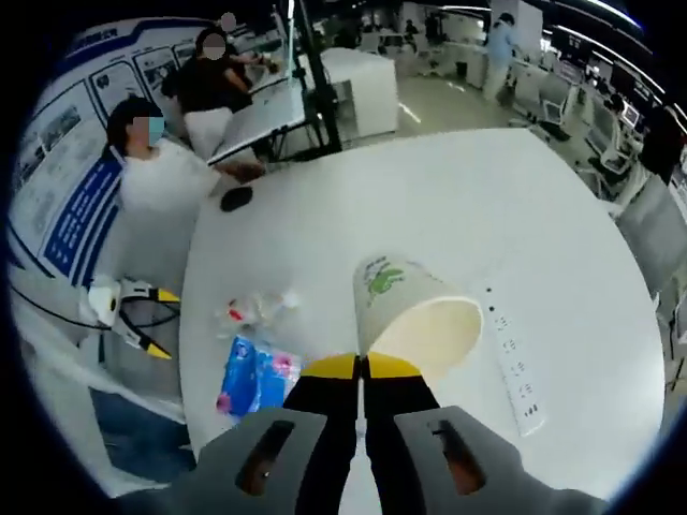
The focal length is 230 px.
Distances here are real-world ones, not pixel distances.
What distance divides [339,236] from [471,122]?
254.8 cm

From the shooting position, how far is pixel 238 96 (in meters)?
1.03

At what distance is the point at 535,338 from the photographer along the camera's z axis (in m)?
0.27

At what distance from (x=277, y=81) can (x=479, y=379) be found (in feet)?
5.07

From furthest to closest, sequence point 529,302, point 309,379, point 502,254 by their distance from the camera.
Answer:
point 502,254
point 529,302
point 309,379

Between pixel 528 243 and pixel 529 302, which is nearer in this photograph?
pixel 529 302

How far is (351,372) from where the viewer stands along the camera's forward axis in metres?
0.09

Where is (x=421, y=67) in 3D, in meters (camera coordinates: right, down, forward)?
(1.176, -3.332, 2.983)

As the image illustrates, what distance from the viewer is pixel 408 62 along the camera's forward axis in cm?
293.7

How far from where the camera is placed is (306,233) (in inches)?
17.58

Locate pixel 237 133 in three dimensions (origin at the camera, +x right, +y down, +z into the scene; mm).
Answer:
(-314, -311, 484)

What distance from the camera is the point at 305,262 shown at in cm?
41.0

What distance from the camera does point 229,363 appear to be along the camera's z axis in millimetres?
262

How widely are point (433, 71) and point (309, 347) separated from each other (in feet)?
14.76

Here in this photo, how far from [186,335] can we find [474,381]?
53.5 cm

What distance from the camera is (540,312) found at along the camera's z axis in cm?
29.0

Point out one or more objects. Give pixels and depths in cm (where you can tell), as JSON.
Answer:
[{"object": "black mouse", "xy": [236, 196], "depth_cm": 52.5}, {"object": "white paper cup", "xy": [413, 306], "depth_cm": 10.2}, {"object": "table", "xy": [558, 216]}, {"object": "bottle", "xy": [258, 312], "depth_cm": 31.2}, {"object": "white power strip", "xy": [516, 365], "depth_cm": 25.6}, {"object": "blue pack", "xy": [256, 377], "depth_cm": 24.4}]

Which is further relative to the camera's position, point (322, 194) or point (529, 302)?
point (322, 194)
